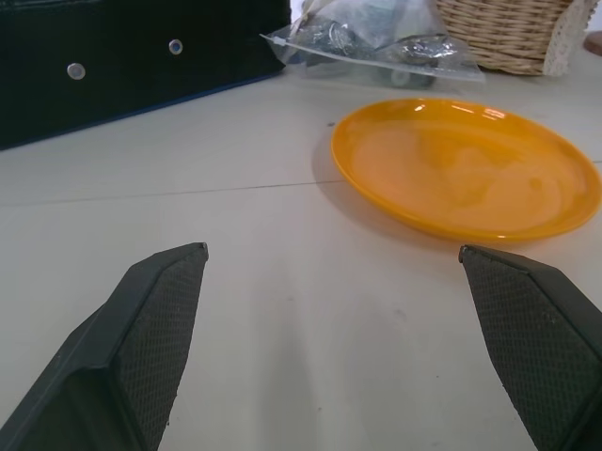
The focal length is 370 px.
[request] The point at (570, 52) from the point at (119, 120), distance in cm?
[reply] 47.5 centimetres
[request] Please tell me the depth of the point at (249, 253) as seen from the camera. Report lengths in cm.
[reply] 21.7 centimetres
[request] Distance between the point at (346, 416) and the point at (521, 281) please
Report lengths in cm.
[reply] 10.0 centimetres
